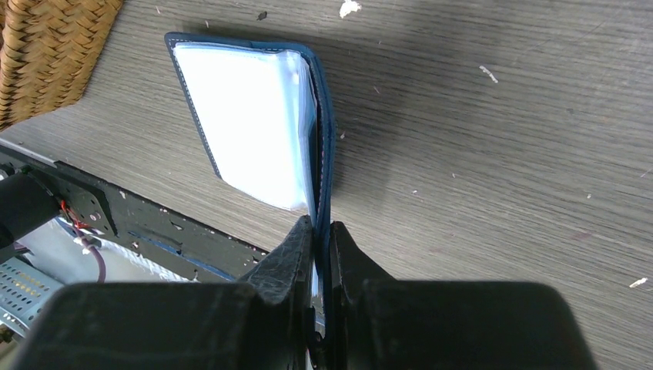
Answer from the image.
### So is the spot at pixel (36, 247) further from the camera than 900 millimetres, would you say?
no

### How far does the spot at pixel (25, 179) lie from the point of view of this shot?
36.5 centimetres

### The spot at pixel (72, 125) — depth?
30.0 centimetres

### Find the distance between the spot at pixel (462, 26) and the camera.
12.9 centimetres

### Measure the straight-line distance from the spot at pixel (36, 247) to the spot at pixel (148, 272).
35.0 centimetres

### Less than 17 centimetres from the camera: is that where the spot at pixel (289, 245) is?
yes

